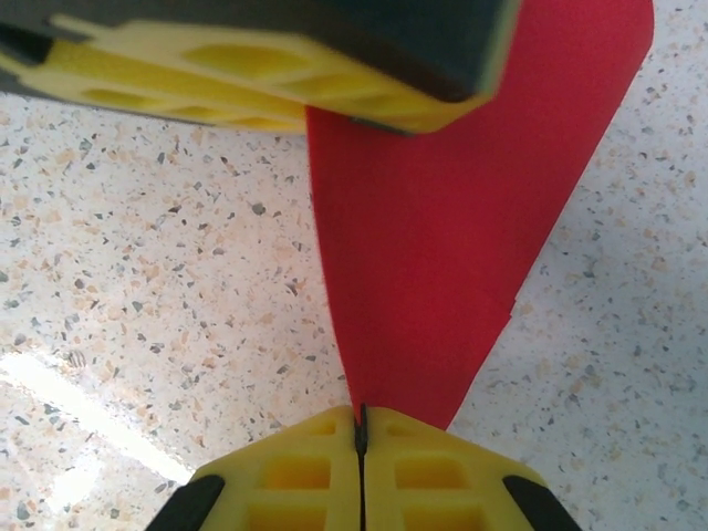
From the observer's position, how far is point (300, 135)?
4.91 inches

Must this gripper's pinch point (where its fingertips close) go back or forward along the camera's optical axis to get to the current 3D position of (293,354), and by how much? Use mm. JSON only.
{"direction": "forward", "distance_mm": 25}

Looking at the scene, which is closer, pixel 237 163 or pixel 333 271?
pixel 333 271

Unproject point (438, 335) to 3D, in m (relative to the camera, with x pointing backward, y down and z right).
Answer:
(-0.116, 0.018, 0.022)

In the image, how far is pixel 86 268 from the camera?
116 millimetres

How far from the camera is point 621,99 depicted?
0.433 ft

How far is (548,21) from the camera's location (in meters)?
0.13

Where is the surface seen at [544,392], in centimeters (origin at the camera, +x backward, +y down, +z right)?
(-12.3, 3.5, 5.4)

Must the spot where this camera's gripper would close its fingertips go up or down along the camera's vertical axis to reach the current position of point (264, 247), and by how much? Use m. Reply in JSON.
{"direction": "up", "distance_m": 0.041}

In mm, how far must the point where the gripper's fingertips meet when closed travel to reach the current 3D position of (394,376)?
21

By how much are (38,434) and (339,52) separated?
128 mm

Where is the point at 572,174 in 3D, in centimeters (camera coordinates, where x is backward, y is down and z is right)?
(-12.8, -2.9, 6.5)

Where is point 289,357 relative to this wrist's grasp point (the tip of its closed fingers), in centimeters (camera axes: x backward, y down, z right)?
(-2.5, -1.1, -1.9)

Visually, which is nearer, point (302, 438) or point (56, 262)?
point (302, 438)

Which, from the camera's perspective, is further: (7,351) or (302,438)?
(7,351)

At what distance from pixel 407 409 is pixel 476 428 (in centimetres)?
2.3

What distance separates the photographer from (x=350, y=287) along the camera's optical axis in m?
0.10

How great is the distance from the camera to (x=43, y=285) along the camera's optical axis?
0.377 feet

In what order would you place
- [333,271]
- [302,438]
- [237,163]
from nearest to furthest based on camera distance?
[302,438] → [333,271] → [237,163]

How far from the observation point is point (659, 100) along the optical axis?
0.14 metres

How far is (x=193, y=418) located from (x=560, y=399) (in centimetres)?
10.2

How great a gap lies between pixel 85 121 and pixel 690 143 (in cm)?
18.2

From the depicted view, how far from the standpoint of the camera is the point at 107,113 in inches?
4.77

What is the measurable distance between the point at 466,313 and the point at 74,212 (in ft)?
0.36

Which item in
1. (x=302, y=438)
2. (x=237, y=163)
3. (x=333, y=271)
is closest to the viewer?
(x=302, y=438)

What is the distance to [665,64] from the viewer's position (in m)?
0.14

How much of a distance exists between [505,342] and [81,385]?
0.380 ft
